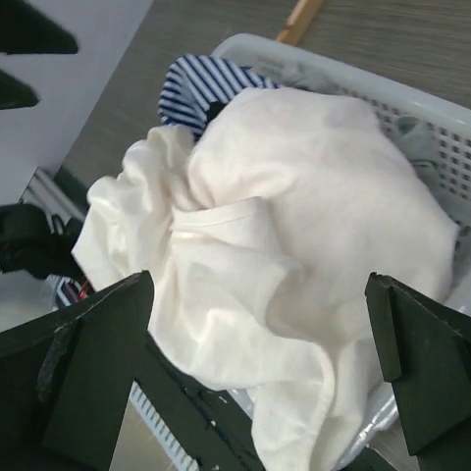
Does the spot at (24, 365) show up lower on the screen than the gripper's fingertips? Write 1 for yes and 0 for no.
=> 1.
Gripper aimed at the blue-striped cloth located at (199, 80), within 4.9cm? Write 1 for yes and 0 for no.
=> 0
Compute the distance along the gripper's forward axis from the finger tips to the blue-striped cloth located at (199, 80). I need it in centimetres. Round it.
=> About 27cm.
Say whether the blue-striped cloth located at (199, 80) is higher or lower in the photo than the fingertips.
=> Higher.
